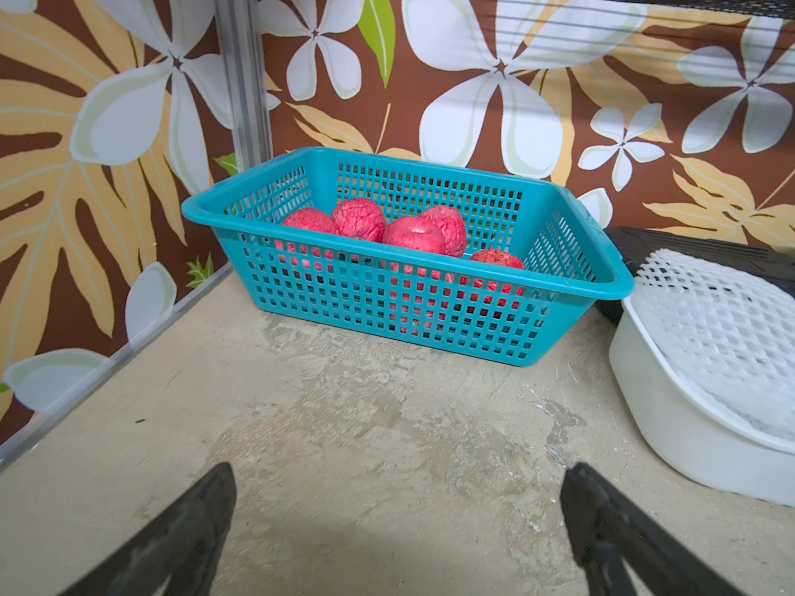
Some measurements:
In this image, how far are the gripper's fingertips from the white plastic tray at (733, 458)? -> Around 23.0 centimeters, I'd say.
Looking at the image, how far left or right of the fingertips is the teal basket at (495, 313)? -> 7.7 centimeters right, more or less.
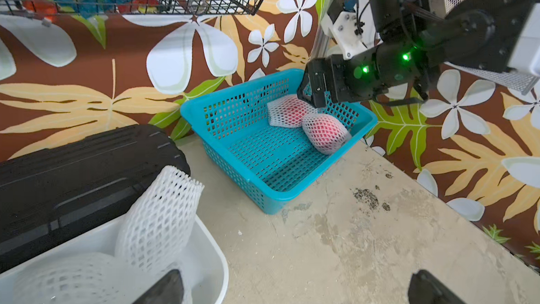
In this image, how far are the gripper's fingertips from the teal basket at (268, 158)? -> Around 42.5 centimeters, I'd say.
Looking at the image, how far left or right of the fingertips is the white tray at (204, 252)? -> 12.6 centimeters left, more or less.
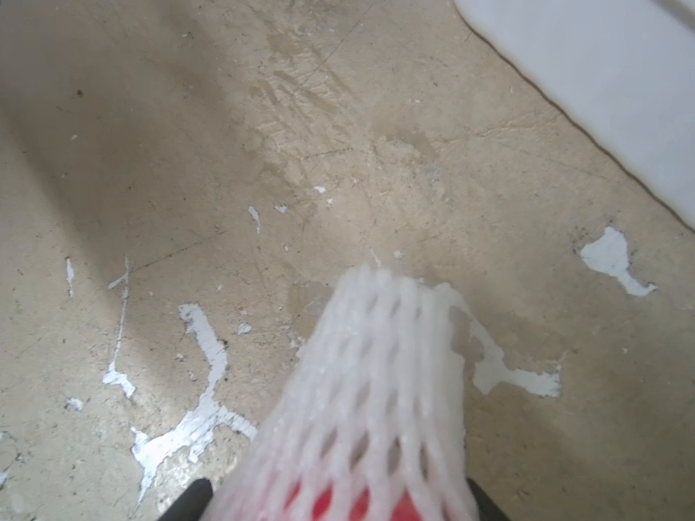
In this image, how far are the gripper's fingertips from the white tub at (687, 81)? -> Around 16.5 centimeters, I'd say.
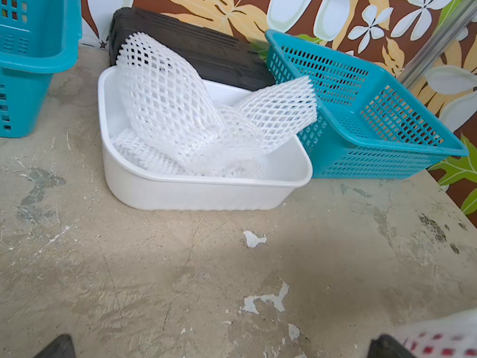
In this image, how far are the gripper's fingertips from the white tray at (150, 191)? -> Around 19.7 centimeters, I'd say.
